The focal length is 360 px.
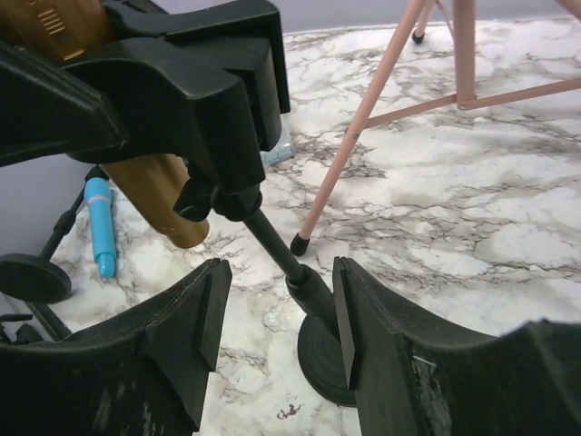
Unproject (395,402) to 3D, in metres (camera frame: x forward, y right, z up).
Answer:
(0.064, 0.019, -0.033)

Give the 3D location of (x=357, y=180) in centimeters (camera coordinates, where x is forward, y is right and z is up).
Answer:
(46.3, 8.3, 5.2)

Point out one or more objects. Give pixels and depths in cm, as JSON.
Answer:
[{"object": "blue microphone", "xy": [100, 226], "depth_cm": 58.4}]

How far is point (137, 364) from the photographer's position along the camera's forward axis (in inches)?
2.63

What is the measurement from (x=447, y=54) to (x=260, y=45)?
20.79 inches

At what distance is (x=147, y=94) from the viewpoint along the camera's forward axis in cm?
11.1

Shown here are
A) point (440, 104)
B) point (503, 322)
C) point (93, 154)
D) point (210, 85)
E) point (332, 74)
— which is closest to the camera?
point (210, 85)

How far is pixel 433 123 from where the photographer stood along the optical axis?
469mm

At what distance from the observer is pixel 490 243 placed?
1.146 feet

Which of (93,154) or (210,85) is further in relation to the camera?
(93,154)

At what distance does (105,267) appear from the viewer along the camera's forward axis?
1.746 ft

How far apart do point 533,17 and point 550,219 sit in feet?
1.166

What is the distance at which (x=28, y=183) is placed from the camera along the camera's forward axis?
2.185 ft

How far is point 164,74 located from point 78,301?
0.559m

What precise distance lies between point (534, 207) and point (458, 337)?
357 mm

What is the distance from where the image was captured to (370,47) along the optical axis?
631 mm

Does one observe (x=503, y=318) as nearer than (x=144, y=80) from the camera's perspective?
No

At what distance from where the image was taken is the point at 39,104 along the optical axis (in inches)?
3.79
